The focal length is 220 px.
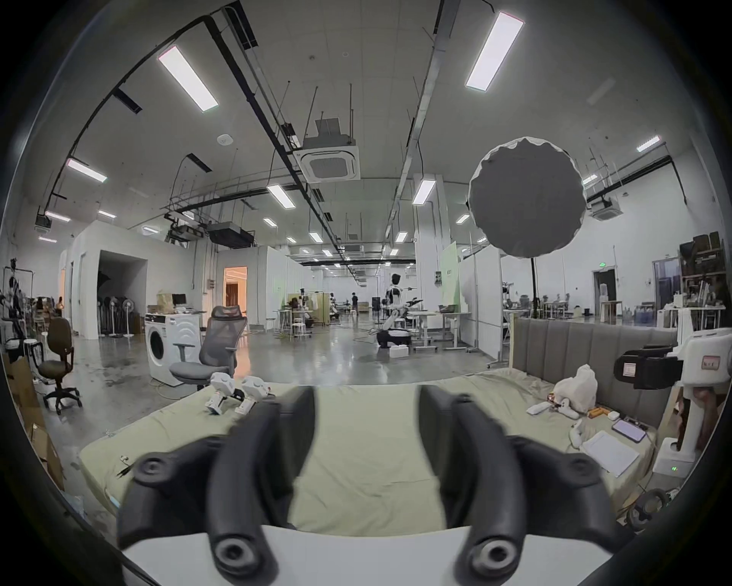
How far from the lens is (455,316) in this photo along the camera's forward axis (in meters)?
4.208

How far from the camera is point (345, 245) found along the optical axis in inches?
318.23

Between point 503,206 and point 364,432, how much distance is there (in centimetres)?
146.1

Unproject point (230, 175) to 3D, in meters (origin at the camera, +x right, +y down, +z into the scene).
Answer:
(-4.375, -3.797, 5.378)

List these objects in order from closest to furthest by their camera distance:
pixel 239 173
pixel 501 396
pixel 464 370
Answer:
pixel 501 396, pixel 464 370, pixel 239 173

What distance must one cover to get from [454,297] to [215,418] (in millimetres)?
4100

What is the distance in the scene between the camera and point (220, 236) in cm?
585.8

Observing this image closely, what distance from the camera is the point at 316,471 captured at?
47.4cm

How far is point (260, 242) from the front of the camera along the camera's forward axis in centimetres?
712.8

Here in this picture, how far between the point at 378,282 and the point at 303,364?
4.789 metres

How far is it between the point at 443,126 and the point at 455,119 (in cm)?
35.5

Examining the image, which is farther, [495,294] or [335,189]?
[335,189]

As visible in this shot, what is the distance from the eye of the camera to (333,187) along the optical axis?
694.2cm

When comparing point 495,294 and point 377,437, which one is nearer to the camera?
point 377,437

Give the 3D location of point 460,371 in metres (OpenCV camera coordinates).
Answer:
(1.254, 1.044, 2.599)

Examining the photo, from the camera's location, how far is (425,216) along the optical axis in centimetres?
644.0

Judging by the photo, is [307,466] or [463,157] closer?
[307,466]

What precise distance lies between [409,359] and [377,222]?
6.047m

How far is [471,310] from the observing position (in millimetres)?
3727

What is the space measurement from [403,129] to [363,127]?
38.89 inches

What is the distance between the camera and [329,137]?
9.429 ft

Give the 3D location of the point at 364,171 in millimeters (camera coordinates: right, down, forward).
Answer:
(-73, -3918, 6224)

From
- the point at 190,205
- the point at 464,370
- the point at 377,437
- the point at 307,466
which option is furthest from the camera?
the point at 190,205
